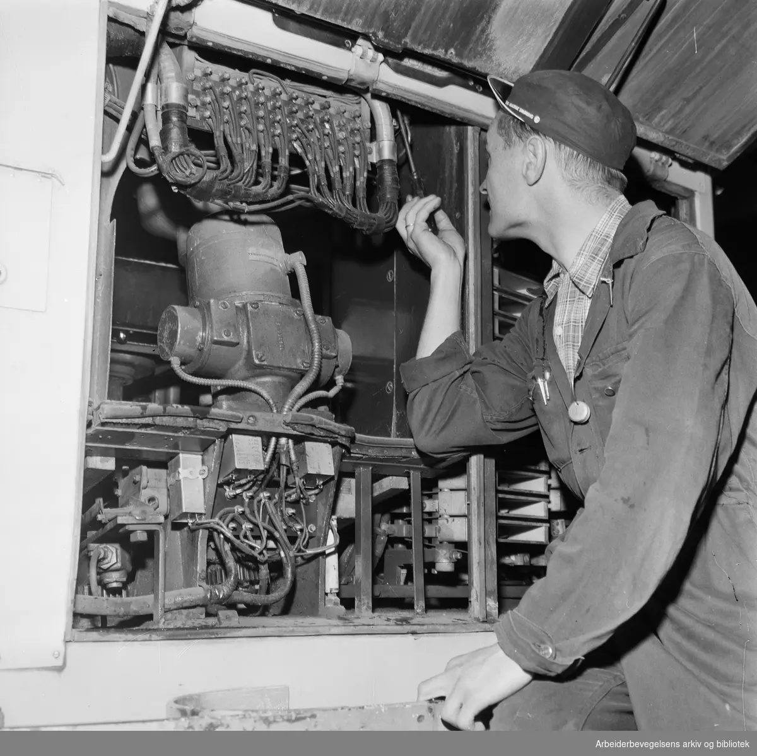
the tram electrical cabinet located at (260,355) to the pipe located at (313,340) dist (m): 0.1
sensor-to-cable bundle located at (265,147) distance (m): 2.3
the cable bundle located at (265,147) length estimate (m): 0.5
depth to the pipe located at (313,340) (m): 2.2
